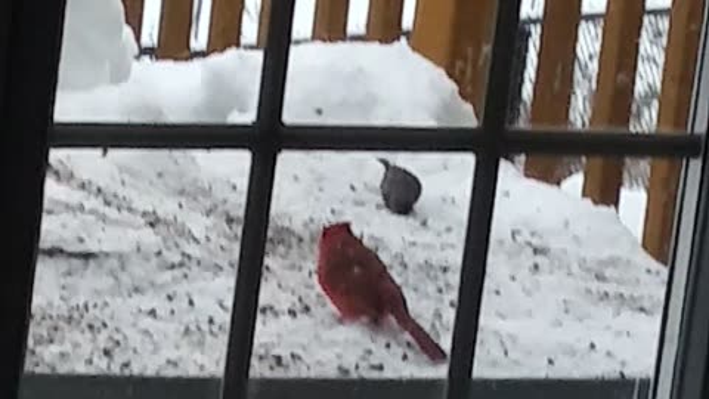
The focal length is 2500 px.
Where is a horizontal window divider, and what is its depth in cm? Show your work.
Pixel: (383, 141)
Endpoints: (50, 132), (697, 145)
Size in pixels = sqrt((697 - 50)**2 + (145 - 132)**2) = 647 px
Actual size ~ 73.3 cm
Distance = focal length * actual size / size in pixels = 2500 * 73.3 / 647 = 283.2 cm
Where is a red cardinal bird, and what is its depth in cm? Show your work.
Pixel: (365, 285)
Endpoints: (321, 234), (437, 361)
Size in pixels = sqrt((437 - 321)**2 + (361 - 234)**2) = 172 px
Actual size ~ 19.7 cm
Distance = focal length * actual size / size in pixels = 2500 * 19.7 / 172 = 286.3 cm
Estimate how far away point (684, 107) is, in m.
2.927
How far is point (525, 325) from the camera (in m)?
2.912
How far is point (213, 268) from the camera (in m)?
2.808
